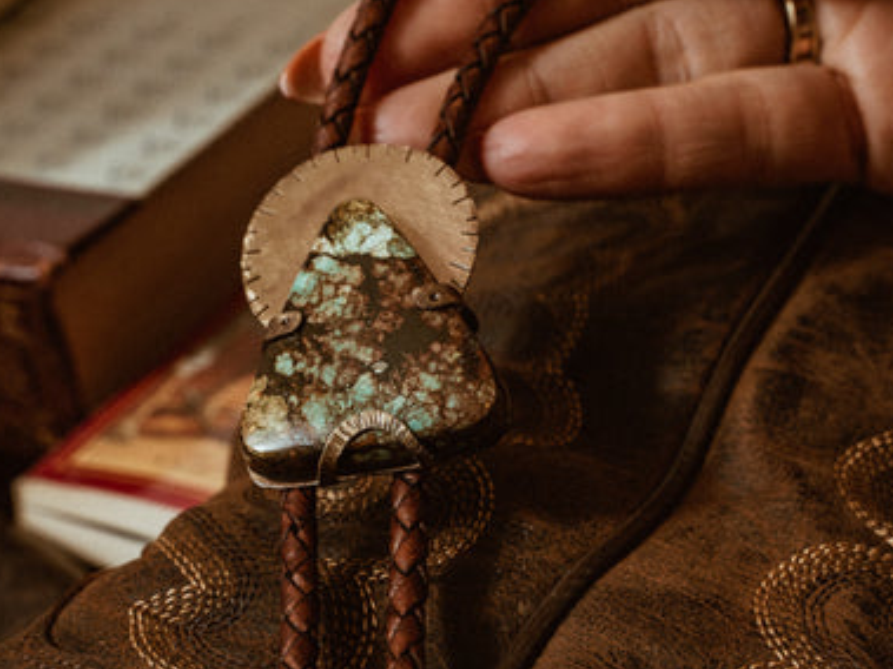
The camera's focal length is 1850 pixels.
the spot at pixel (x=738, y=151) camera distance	15.8 in
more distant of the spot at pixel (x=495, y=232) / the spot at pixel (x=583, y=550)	the spot at pixel (x=495, y=232)
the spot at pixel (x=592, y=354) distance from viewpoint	14.7 in
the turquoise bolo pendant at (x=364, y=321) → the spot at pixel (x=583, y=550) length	2.3 in
